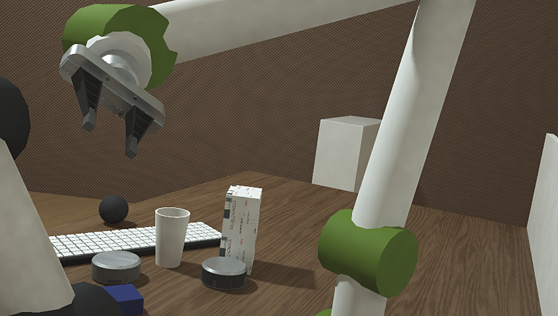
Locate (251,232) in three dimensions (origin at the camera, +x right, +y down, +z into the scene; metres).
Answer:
(-0.053, 0.143, 1.046)

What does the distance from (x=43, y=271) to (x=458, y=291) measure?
2.957 feet

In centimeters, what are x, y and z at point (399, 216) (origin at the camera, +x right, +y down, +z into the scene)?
(17.2, 8.3, 77.5)

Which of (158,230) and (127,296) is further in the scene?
(158,230)

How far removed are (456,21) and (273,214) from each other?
2.823 feet

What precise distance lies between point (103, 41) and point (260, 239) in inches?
30.27

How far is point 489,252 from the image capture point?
1420 mm

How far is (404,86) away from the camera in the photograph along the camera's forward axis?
783 millimetres

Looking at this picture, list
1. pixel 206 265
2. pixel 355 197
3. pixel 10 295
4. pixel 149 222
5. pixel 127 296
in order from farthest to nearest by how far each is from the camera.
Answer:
pixel 355 197
pixel 149 222
pixel 206 265
pixel 127 296
pixel 10 295

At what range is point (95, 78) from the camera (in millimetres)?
541

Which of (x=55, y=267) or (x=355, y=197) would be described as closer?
(x=55, y=267)

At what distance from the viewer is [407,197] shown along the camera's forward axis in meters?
0.777

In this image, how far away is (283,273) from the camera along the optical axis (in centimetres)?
109.2

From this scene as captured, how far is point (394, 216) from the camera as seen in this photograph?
770 millimetres

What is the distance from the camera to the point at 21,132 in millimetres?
473

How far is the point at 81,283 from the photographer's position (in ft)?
1.564

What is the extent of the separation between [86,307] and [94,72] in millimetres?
233

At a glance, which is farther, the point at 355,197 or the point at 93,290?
the point at 355,197

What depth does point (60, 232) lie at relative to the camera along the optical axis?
1.164 metres

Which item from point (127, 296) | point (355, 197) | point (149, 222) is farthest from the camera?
point (355, 197)

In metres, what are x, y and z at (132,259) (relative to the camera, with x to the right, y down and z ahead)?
(-0.263, 0.181, 0.974)

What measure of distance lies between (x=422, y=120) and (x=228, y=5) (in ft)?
1.031

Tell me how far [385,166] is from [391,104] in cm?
9.3
